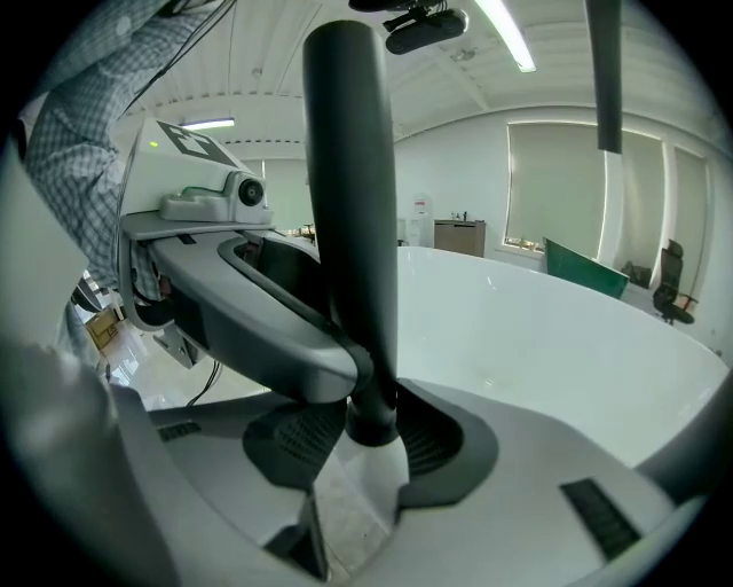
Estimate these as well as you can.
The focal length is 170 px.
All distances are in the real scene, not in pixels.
Straight-line distance, point [415, 317] to point [487, 268]: 0.36 m.
Straight-line distance, point [452, 217] to point [415, 181]: 1.31 m.
Straight-line distance, point [511, 163] to point [504, 204]: 0.73 m.
The camera depth at point [452, 217] is 3.15 m.
The nearer to the camera, of point [503, 217] and point [415, 181], is point [503, 217].
Point [504, 204] lies at roughly 2.30 m from the camera.
Along the camera's viewing axis, point [511, 163] is 1.96 m out.
